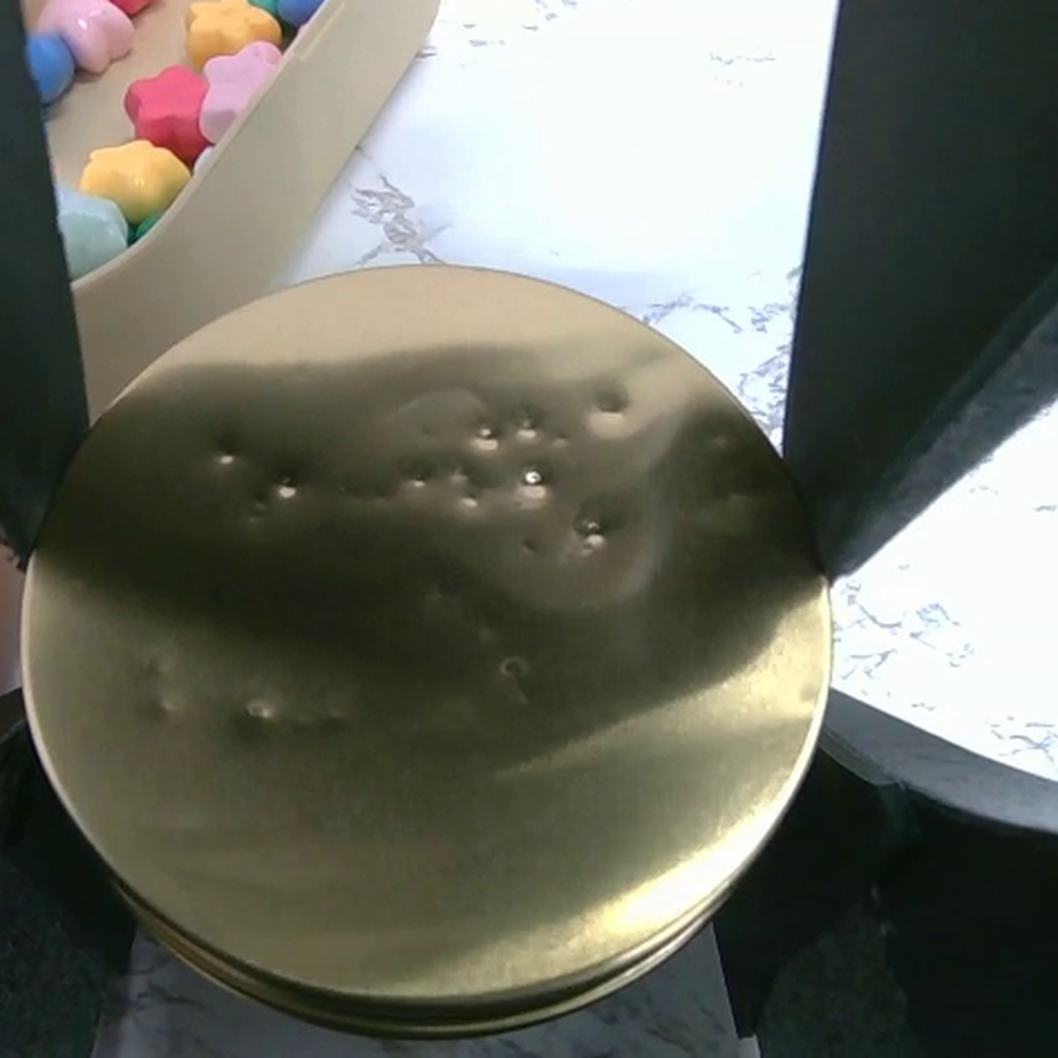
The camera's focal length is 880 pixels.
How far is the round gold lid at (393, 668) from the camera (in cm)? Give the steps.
Physical size ≈ 7.7 cm
Endpoints: (109, 864), (752, 422)
Size in pixels = √((752 - 109)² + (864 - 422)²) = 780 px
Depth = focal length × physical size / size in pixels = 880 × 7.7 / 780 = 8.7 cm
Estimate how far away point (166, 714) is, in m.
0.08
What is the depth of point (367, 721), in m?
0.08
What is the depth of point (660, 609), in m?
0.09
